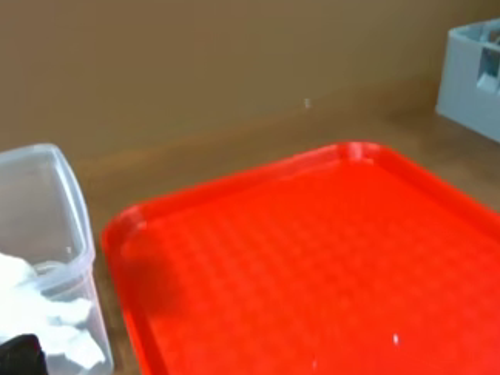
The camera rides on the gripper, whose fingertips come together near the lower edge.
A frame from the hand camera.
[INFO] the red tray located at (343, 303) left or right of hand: Right
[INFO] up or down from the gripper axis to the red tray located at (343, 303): Down
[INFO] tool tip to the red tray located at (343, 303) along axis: 21.5 centimeters
